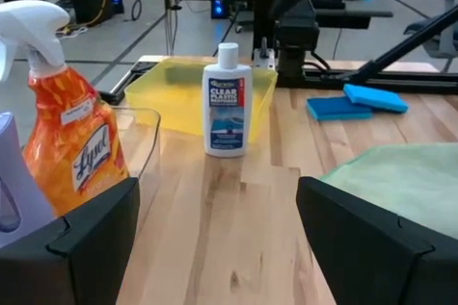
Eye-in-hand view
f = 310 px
**In 'the blue sponge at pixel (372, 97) is ___ the camera than the orange spray bottle at pixel (74, 159)', which phrase, closer to or farther from, would make the sentence wrong?**
closer to

**Comparing closeness to the camera, which of these claims is accurate: the orange spray bottle at pixel (74, 159) is nearer or the blue sponge is nearer?**
the orange spray bottle is nearer

**Is this statement true or false: the blue sponge is not to the right of the small white bottle at pixel (226, 79)?**
false

**If every pixel's y is replaced by the image height minus y, which side of the small white bottle at pixel (226, 79) does the blue sponge land on, right or left?**
right

